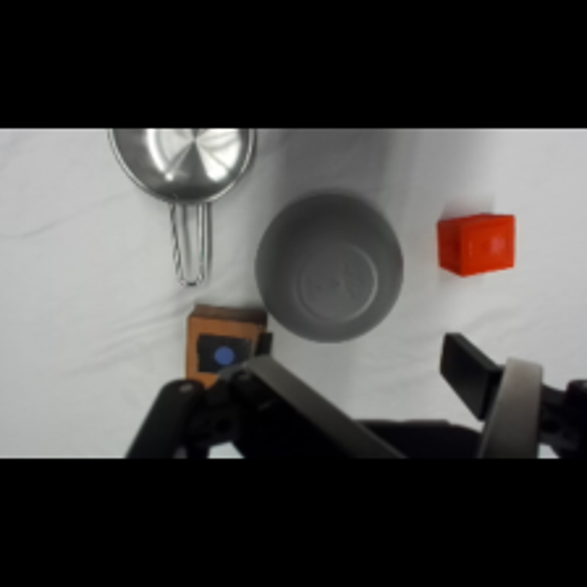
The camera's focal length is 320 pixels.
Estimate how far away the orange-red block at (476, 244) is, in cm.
35.4
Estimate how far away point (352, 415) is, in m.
0.449
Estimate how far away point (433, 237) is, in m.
0.388
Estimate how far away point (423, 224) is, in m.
0.383
